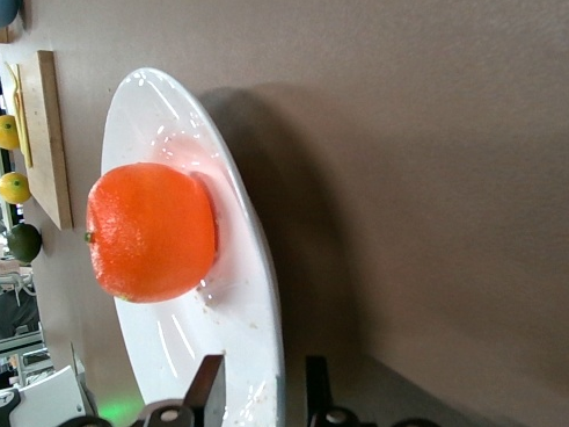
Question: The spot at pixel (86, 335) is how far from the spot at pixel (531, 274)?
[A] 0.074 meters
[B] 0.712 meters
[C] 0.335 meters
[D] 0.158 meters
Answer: B

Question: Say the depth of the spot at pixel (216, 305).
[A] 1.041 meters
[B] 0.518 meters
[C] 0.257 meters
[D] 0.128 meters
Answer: C

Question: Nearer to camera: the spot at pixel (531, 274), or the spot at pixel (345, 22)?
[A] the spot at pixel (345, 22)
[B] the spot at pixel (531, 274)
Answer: B

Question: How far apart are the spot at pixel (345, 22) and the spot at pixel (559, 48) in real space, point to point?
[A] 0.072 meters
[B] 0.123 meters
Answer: A

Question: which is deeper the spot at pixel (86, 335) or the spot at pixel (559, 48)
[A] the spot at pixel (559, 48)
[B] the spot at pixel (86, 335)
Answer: B

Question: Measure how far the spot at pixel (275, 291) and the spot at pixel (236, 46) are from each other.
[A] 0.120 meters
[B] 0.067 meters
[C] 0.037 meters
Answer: A

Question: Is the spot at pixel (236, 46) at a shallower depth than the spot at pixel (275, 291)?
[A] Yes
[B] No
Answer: B

